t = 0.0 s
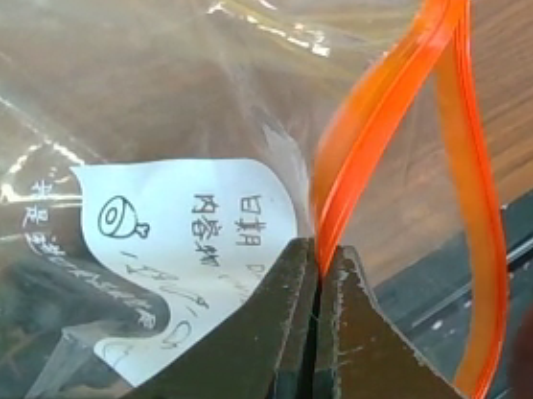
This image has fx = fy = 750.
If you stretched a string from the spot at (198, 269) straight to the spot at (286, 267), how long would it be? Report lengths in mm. 212 millimeters
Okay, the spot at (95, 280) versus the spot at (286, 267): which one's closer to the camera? the spot at (286, 267)
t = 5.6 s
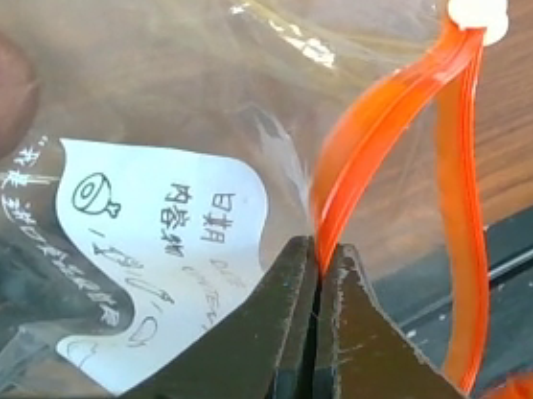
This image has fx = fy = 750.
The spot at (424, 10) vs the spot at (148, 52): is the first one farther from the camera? yep
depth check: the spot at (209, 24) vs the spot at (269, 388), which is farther the spot at (209, 24)
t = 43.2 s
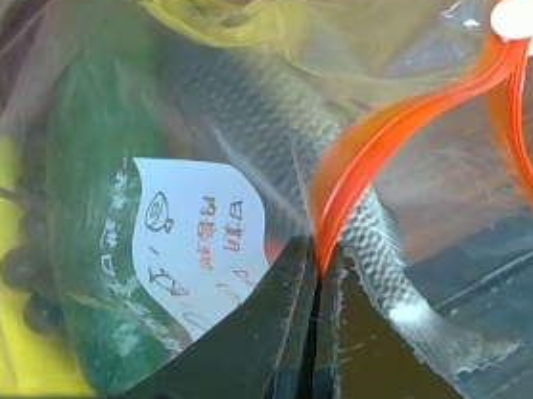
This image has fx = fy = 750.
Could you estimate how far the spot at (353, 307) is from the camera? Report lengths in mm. 110 millimeters
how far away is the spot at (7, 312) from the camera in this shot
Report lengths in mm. 306 millimeters
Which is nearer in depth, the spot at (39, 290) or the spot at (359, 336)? the spot at (359, 336)
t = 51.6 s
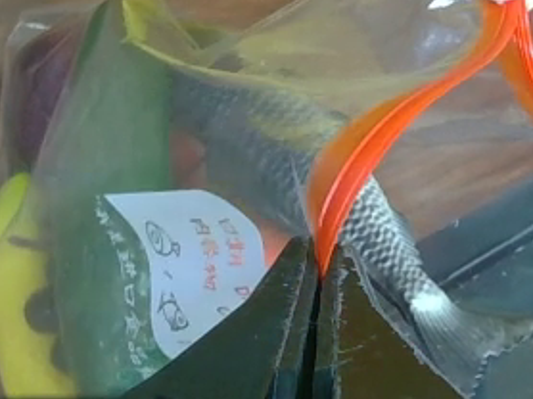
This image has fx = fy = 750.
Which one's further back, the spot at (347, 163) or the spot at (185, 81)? the spot at (185, 81)
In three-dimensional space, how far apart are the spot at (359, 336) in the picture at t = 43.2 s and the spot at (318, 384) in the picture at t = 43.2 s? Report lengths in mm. 15 millimeters
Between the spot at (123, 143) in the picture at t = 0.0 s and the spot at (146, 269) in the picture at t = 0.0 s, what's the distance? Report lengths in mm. 56 millimeters
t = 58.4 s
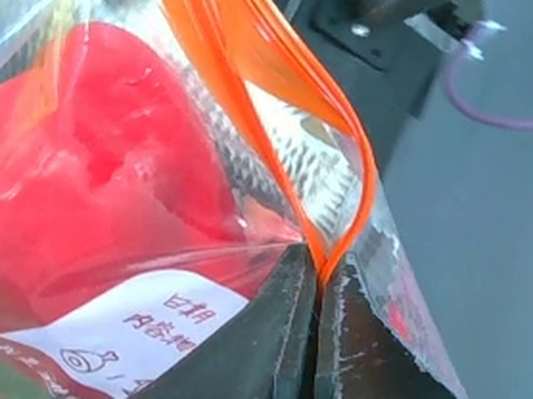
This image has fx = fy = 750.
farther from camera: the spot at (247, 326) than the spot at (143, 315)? nope
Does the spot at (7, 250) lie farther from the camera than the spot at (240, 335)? yep
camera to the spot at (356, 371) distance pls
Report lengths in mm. 88 millimeters
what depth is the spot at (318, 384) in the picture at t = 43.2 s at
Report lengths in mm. 86 millimeters
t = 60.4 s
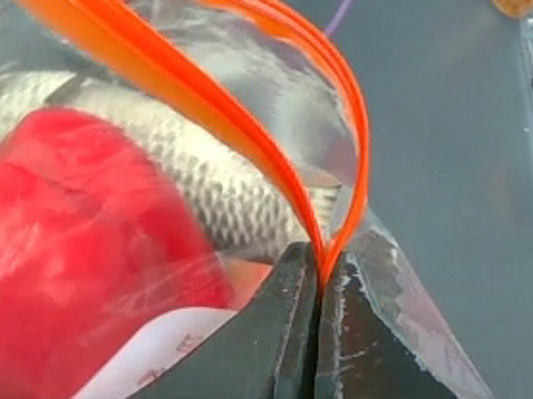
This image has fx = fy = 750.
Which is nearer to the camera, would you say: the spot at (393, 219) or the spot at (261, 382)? the spot at (261, 382)
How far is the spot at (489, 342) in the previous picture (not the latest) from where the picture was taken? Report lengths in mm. 556 millimeters
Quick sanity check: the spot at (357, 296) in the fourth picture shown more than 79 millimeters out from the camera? yep
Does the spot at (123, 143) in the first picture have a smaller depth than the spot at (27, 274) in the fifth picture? nope
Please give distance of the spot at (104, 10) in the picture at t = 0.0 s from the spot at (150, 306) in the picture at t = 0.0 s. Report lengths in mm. 130 millimeters
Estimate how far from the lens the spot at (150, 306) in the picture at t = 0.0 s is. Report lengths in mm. 340 millimeters
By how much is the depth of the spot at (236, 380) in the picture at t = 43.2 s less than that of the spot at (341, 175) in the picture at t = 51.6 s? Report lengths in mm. 59 millimeters
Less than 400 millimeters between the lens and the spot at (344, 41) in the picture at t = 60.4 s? nope
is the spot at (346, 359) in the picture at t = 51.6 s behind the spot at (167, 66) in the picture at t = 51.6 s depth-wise nope
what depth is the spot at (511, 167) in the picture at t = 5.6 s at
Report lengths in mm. 453 millimeters
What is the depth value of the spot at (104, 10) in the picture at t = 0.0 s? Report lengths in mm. 331 millimeters
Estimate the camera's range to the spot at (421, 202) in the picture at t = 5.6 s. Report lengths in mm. 426 millimeters
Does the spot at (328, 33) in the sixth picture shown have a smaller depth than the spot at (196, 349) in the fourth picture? nope
